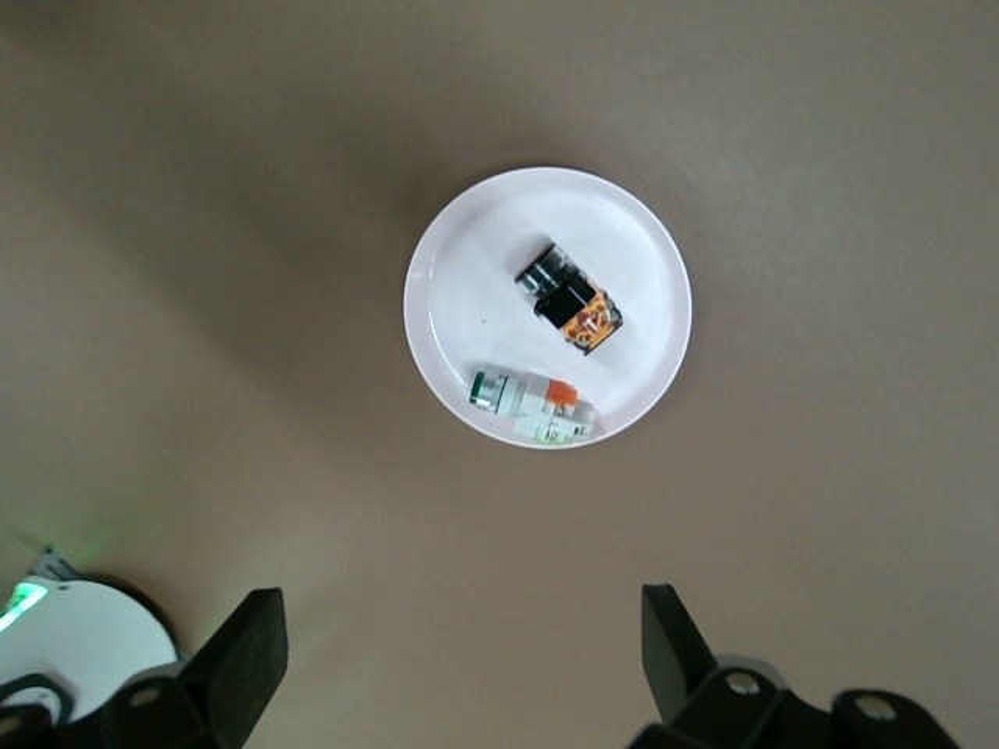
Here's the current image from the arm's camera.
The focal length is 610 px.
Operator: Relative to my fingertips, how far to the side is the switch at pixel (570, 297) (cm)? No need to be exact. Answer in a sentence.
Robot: For the fingers to line up with the switch at pixel (570, 297), the hand should shift 5 centimeters right.
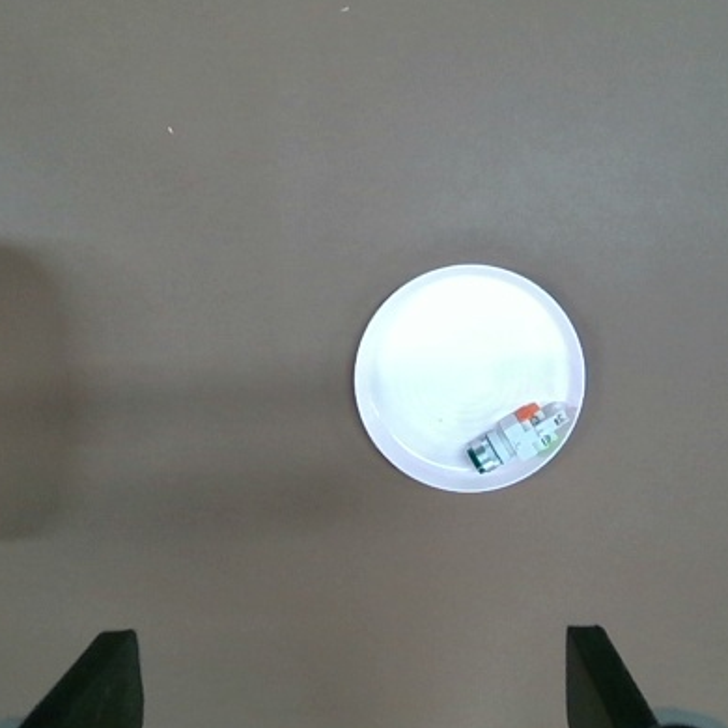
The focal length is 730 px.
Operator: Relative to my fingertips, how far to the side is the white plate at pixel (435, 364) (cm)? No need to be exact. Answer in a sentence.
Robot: For the fingers to line up with the white plate at pixel (435, 364), the hand should shift 4 centimeters right.
